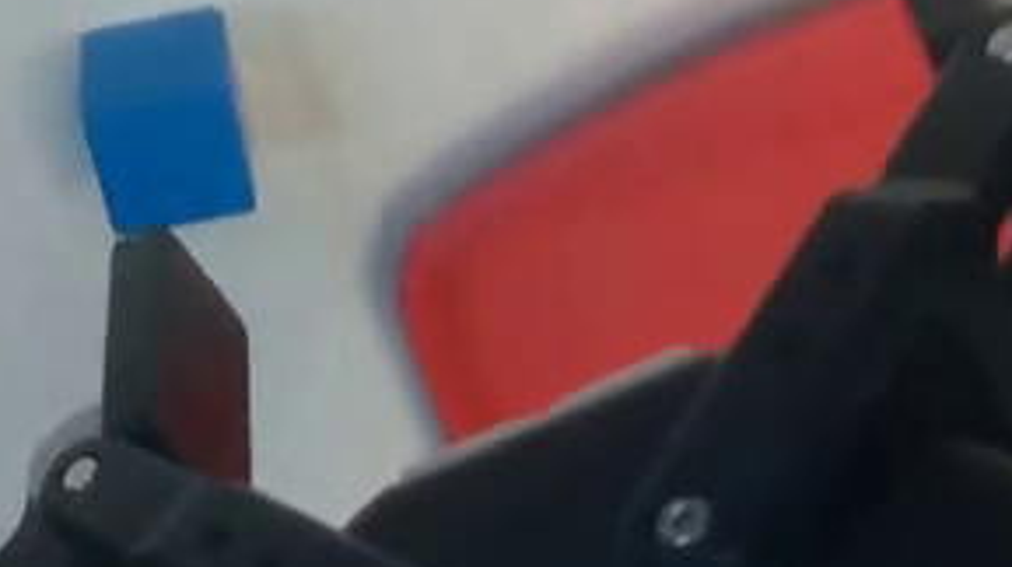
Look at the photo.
Relative to the small blue cube at x=162, y=117, is the camera's pointing error a leftward one?
no
Turning the picture 90 degrees anticlockwise into portrait, which half would hold the small blue cube at x=162, y=117, the top or bottom?
bottom
